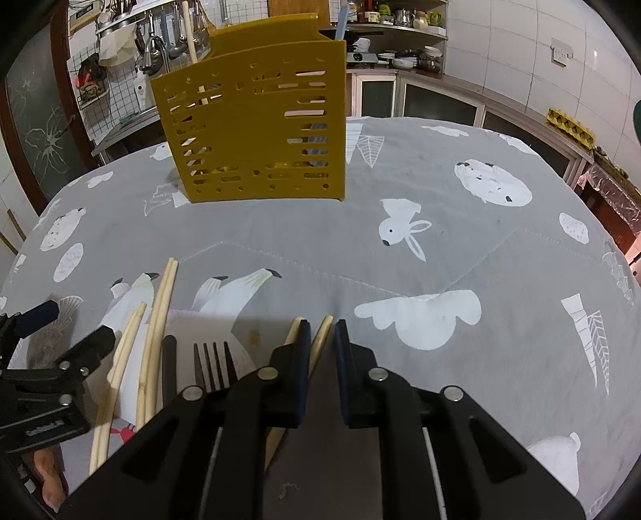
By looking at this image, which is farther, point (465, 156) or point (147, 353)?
point (465, 156)

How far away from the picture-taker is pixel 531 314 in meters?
0.12

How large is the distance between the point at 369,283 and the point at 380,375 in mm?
76

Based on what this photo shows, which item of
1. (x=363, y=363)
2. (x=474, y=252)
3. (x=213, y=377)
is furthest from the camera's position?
(x=474, y=252)

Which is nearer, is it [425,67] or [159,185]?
[159,185]

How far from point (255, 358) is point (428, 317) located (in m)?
0.10

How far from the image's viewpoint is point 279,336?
126mm

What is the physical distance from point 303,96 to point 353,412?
177mm

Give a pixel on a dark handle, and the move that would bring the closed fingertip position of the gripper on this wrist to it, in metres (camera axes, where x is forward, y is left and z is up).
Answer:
(169,372), offset (-0.020, 0.086, -0.025)

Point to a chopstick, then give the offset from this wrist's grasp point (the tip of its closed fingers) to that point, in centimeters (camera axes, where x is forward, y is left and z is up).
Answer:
[323,334], offset (-0.3, 0.0, -0.2)

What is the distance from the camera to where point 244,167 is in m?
0.18

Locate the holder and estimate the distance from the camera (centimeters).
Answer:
(257, 128), 15.9 centimeters

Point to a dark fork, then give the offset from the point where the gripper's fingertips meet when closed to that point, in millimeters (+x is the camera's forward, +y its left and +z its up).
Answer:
(218, 367), offset (-15, 56, -19)

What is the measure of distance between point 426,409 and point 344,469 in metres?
0.06

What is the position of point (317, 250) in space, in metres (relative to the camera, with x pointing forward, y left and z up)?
(0.165, 0.002, 0.008)

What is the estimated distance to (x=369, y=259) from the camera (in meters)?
0.16

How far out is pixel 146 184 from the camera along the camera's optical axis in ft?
0.81

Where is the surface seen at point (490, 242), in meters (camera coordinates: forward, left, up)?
(0.163, -0.134, 0.016)

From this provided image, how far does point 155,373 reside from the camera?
10.7 cm

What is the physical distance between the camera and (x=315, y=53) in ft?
0.38

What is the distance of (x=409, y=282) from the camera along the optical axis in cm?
14.5
